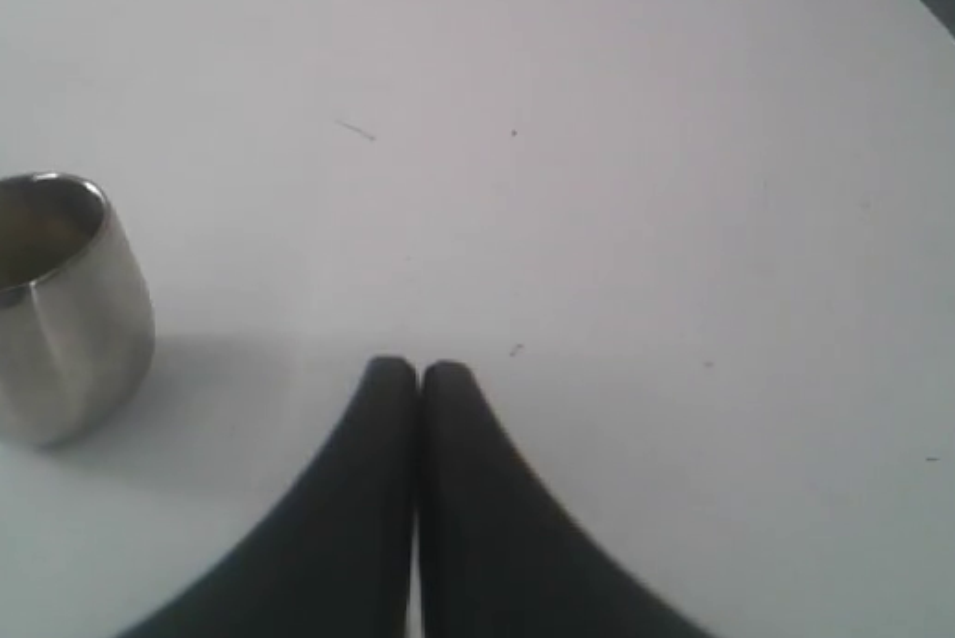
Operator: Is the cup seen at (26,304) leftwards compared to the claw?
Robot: yep
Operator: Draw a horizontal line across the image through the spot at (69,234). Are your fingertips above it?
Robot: nope
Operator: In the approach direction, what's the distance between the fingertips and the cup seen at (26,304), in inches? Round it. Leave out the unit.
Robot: 6
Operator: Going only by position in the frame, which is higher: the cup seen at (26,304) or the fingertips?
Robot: the cup seen at (26,304)
